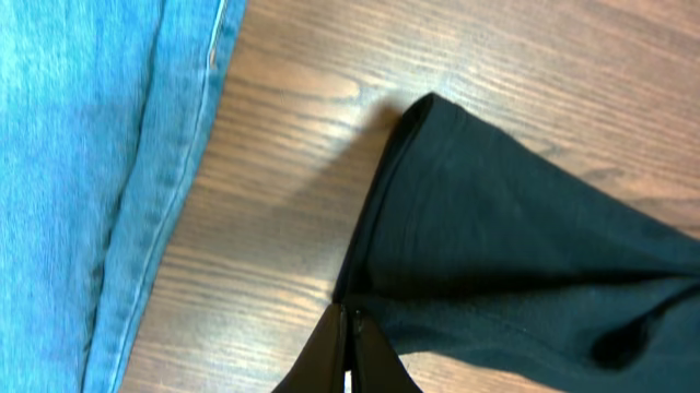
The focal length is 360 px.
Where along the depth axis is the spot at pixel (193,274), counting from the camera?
I'd say 21.6 centimeters.
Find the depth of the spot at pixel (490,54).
The spot at pixel (490,54) sits about 21.3 centimeters away.
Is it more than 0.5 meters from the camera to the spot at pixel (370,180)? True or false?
False.
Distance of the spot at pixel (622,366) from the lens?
Roughly 25.5 centimeters from the viewpoint.
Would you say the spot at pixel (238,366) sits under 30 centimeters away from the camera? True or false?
True.
